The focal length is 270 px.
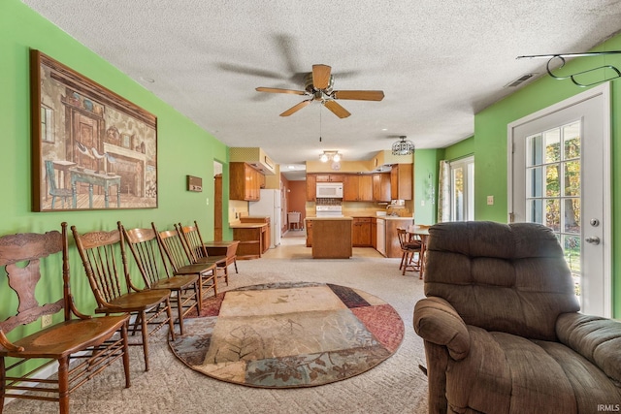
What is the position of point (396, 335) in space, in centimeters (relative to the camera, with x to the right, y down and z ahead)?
(76, 114, 238)

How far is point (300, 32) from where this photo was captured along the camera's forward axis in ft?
6.47

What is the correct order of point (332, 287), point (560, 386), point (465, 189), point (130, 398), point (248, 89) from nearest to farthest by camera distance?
point (560, 386) → point (130, 398) → point (248, 89) → point (332, 287) → point (465, 189)

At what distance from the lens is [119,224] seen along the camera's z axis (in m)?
2.40

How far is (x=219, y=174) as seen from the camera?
6.48 m

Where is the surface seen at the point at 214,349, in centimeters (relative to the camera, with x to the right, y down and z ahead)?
(-77, 114, 217)

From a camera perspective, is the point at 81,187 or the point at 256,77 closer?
the point at 81,187

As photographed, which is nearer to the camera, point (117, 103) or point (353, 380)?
point (353, 380)

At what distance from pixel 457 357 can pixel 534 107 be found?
2.87m

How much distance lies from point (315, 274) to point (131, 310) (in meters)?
2.95

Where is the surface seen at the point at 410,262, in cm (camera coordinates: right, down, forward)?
(185, 102, 498)

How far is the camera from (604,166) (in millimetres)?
2084

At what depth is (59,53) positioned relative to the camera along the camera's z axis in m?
1.94

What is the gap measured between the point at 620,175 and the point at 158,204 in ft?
14.0

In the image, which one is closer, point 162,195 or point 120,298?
point 120,298

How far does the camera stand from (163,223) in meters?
3.34

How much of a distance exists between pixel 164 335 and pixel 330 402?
164cm

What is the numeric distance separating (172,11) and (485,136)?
12.4ft

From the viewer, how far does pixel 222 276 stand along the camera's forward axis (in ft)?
14.1

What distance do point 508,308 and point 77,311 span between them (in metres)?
2.70

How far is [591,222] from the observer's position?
2188mm

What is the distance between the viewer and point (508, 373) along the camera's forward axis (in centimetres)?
111

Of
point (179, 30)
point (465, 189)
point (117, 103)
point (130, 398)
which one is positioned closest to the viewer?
point (130, 398)
